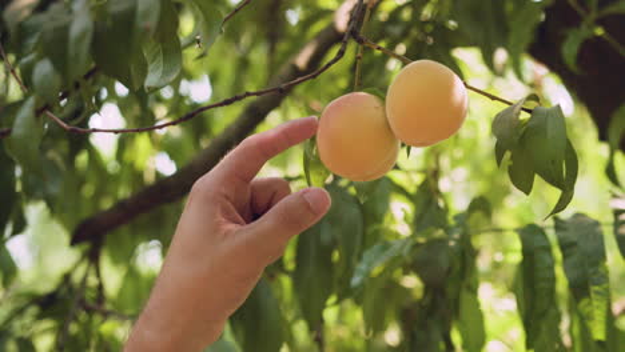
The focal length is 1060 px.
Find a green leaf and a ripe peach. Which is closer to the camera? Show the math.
Green leaf: pixel (586, 270), depth ~ 88.7 cm
Ripe peach: pixel (357, 138), depth ~ 71.2 cm
Depths: 71.2 < 88.7
Closer: ripe peach
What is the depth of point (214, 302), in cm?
74.9
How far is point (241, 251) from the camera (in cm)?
72.8
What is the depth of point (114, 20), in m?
0.670
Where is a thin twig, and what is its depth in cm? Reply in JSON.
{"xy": [407, 62], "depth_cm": 71.4}
